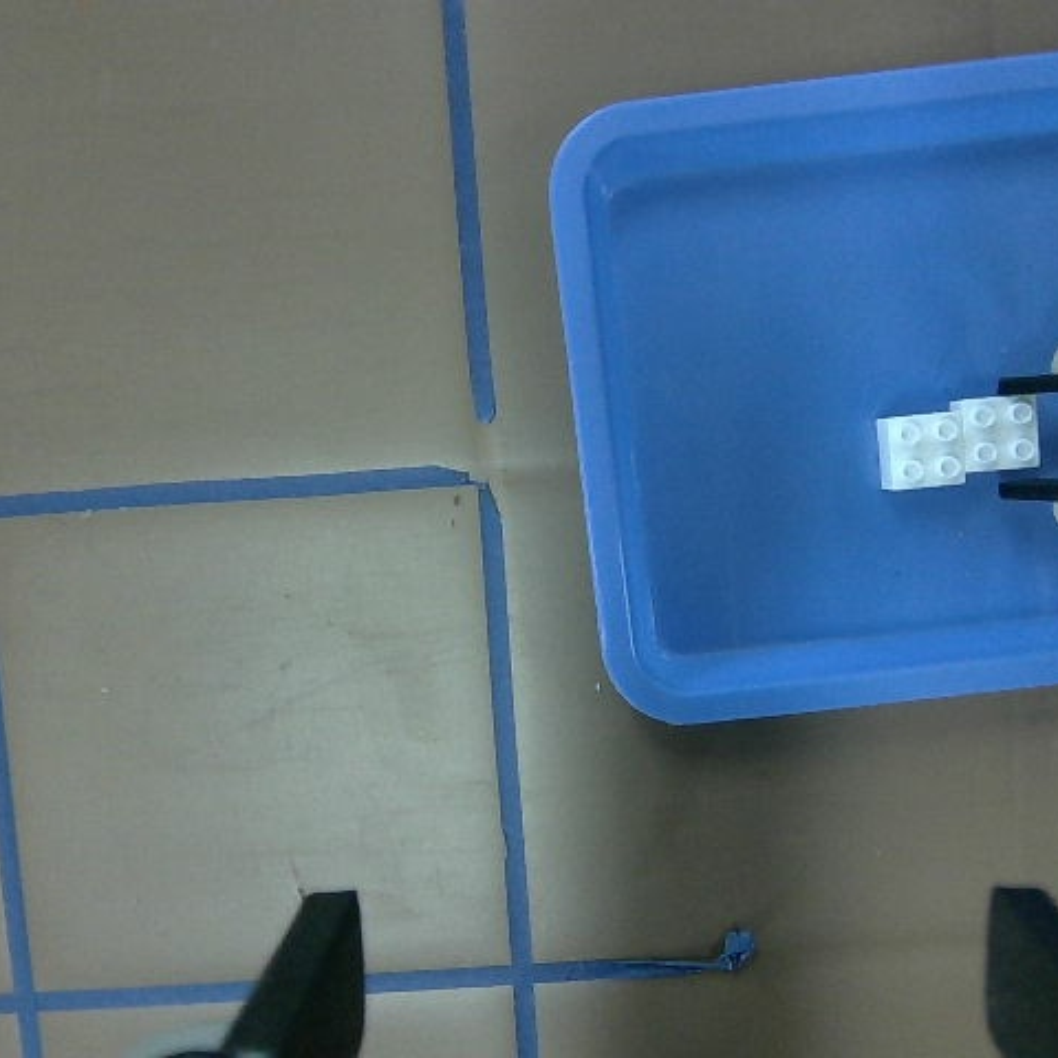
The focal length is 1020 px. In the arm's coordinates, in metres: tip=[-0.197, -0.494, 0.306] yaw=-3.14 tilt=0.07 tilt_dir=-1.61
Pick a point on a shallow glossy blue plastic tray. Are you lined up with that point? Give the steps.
Shallow glossy blue plastic tray: pixel (812, 258)
Going straight down, the gripper lands at: (633, 639)
Offset right in the picture: about 0.084 m
Offset up in the picture: about 0.168 m
Picture right, in the arm's axes = (cos(yaw), sin(yaw)) = (cos(-3.14), sin(-3.14)) = (-1.000, -0.002)
Picture up, in the arm's axes = (-sin(yaw), cos(yaw)) = (0.002, -1.000)
Move = offset right * picture right + offset up * picture up = 0.084 * (-1.000, -0.002) + 0.168 * (0.002, -1.000) = (-0.084, -0.168) m
Target = tip + move = (-0.197, -0.494) + (-0.084, -0.168) = (-0.281, -0.662) m
Length of the move = sqrt((-0.084)^2 + (-0.168)^2) = 0.188 m
Lined up (within 0.02 m)? 0.188 >= 0.02, so no
